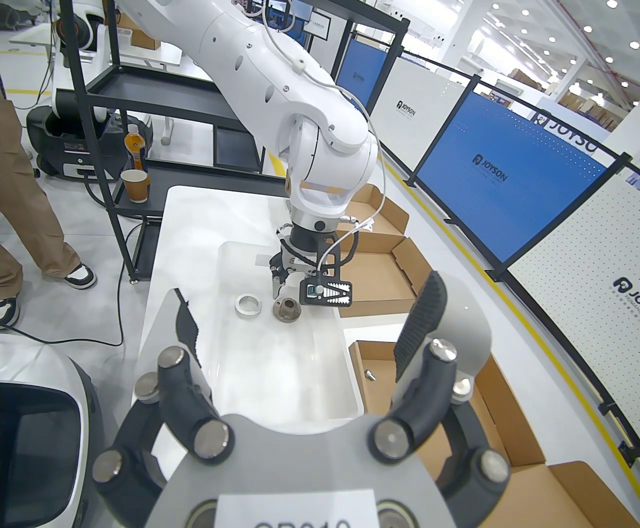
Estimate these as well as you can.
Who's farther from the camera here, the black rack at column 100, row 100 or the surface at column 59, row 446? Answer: the black rack at column 100, row 100
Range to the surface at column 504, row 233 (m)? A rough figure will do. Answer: approximately 1.81 meters
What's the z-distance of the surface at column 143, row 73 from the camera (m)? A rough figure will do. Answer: approximately 0.76 meters
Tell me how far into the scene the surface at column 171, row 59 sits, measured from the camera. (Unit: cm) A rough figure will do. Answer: approximately 139 centimeters
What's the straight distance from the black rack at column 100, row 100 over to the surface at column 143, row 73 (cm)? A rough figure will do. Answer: approximately 32 centimeters
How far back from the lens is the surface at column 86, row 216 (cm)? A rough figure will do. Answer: approximately 111 centimeters
